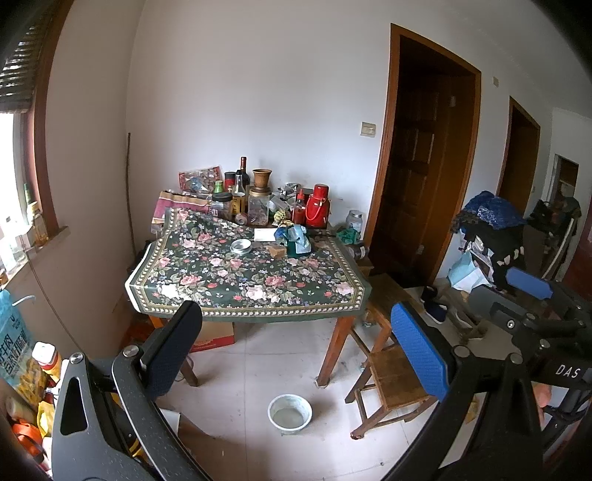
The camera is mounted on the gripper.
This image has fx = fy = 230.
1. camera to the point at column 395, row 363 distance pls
about 67.5 centimetres
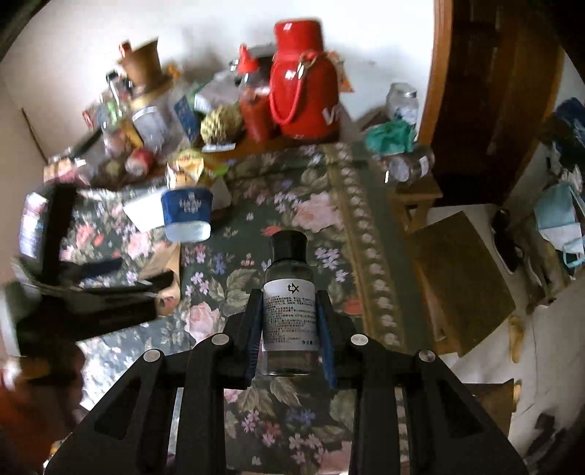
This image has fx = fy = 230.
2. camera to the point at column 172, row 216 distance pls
about 23.4 centimetres
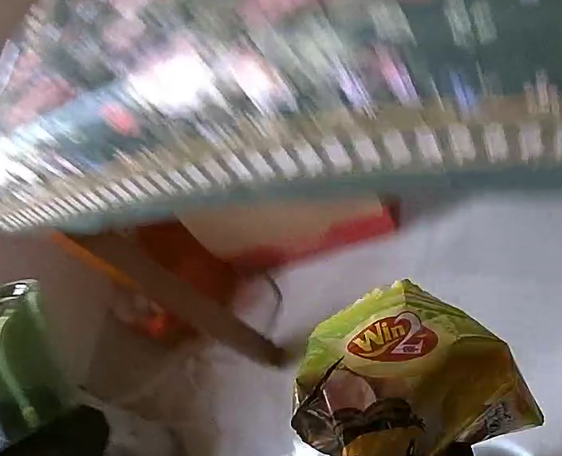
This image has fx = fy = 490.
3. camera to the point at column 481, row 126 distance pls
about 20.4 centimetres
